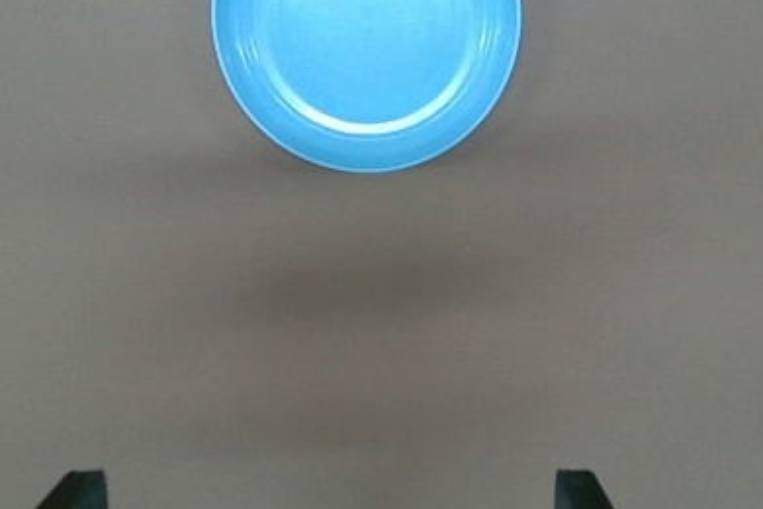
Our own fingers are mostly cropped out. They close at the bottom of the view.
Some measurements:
Q: does the blue plate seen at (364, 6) fall within 800 millimeters of gripper tips
Return a boolean.
A: true
